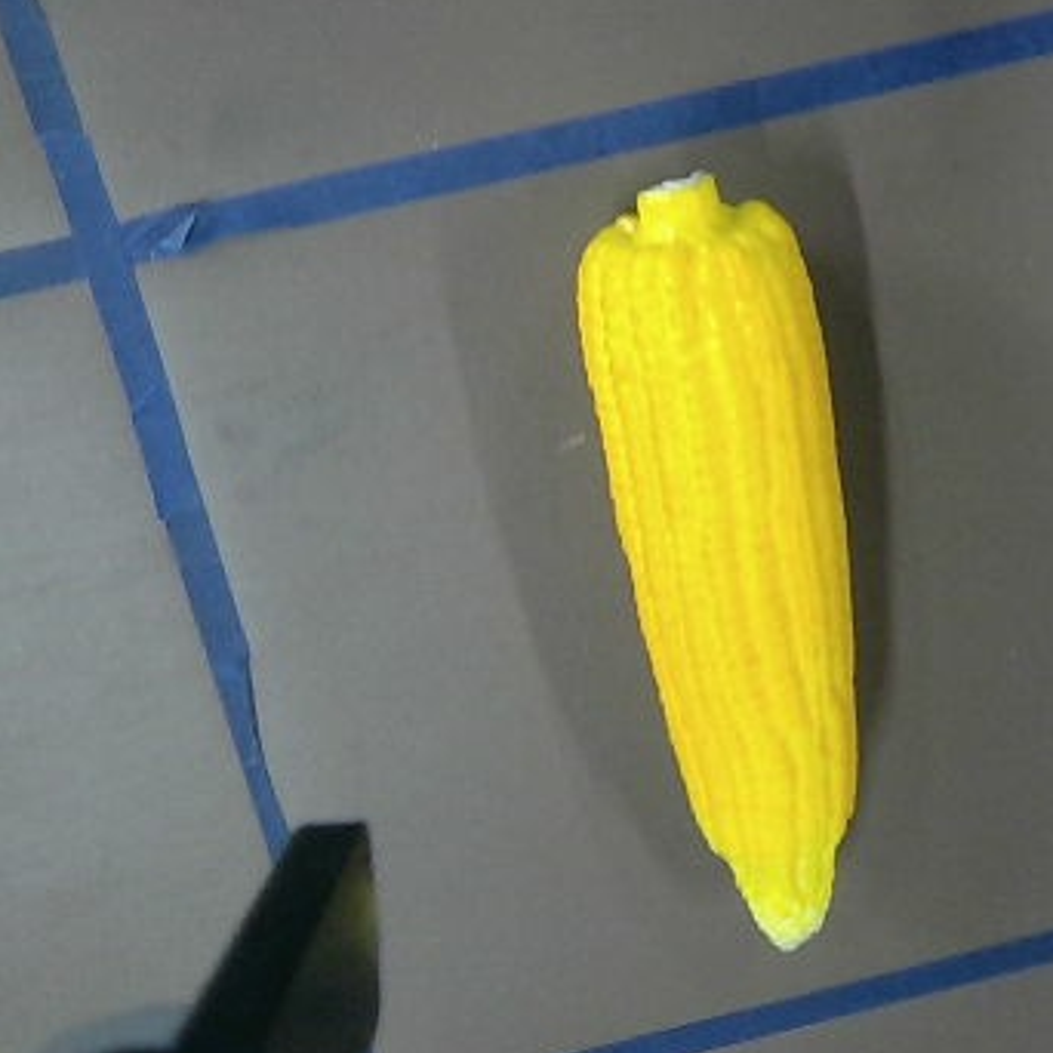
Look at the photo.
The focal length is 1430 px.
- need width of the corn at pixel (718, 571)
Options: 3.2 centimetres | 4.8 centimetres | 7.0 centimetres | 10.4 centimetres
- 4.8 centimetres
- What depth would a depth sensor at the camera report for the corn at pixel (718, 571)?
Options: 8.4 centimetres | 12.8 centimetres | 19.6 centimetres | 29.9 centimetres
- 29.9 centimetres
